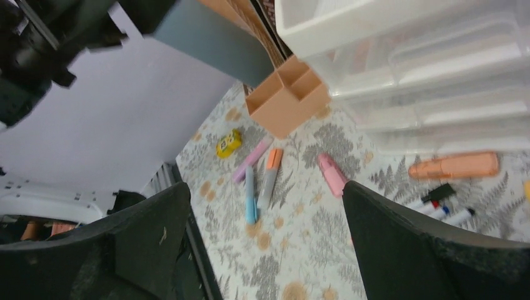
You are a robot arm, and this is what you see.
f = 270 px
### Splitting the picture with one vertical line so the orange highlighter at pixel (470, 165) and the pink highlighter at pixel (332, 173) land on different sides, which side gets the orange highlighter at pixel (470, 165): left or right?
right

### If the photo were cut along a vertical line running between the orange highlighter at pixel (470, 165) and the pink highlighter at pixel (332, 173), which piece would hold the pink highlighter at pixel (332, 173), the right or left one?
left

